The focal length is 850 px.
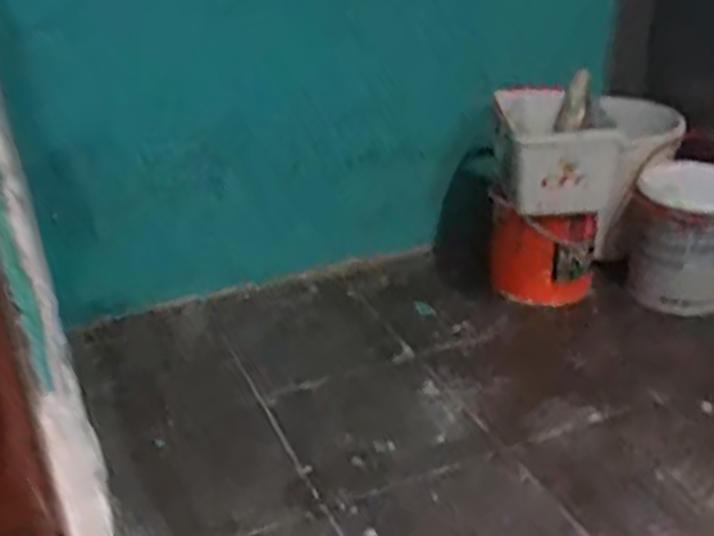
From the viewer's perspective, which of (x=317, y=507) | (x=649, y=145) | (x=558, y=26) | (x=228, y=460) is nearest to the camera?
(x=317, y=507)

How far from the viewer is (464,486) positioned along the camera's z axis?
1003mm

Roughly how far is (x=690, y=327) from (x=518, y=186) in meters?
0.36

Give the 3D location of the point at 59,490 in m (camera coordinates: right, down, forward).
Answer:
(-0.174, 0.131, 0.506)

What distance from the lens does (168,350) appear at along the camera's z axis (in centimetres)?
123.9

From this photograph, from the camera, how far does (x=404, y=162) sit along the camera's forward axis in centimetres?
163.4

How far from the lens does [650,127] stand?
136.2cm

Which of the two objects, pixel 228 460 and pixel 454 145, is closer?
pixel 228 460

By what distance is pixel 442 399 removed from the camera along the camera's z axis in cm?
116.3

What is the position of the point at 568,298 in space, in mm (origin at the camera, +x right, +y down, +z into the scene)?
(337, 48, 1346)

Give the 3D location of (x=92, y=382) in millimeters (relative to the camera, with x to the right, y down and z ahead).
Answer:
(-358, 156, 1167)

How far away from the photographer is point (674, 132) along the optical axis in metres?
1.39

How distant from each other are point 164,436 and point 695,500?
2.225ft

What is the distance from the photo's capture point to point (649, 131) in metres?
1.36

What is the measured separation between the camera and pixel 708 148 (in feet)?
4.81

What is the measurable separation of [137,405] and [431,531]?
1.422ft

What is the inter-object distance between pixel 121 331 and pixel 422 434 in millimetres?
500

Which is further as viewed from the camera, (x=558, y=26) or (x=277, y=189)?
(x=558, y=26)

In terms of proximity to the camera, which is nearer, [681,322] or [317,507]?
[317,507]

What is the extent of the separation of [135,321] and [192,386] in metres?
0.19

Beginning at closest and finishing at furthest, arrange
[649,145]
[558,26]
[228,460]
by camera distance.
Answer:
[228,460], [649,145], [558,26]

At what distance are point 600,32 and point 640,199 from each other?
478mm

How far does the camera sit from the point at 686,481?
1023 millimetres
